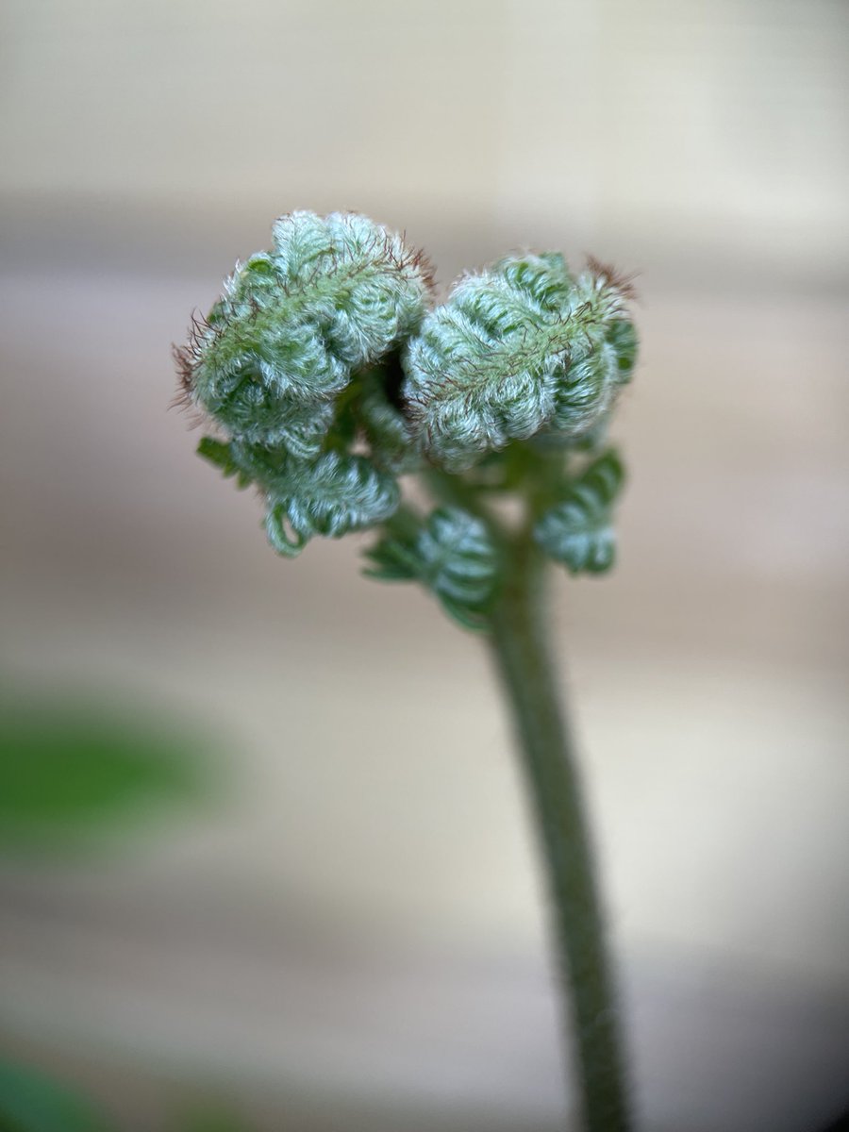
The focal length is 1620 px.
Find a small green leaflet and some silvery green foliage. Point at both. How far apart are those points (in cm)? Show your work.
Small green leaflet: pixel (441, 560), depth ~ 12.7 cm
Silvery green foliage: pixel (415, 402), depth ~ 11.1 cm
Offset across the image ~ 1.1 cm
Depth offset = 12.7 - 11.1 = 1.6 cm
Distance = sqrt(offset across the image**2 + depth offset**2) = sqrt(1.1**2 + 1.6**2) = 1.9 cm
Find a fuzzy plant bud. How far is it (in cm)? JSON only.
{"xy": [312, 374], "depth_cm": 11.0}
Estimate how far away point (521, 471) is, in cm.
13.2
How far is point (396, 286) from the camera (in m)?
0.111
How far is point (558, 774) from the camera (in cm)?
13.5
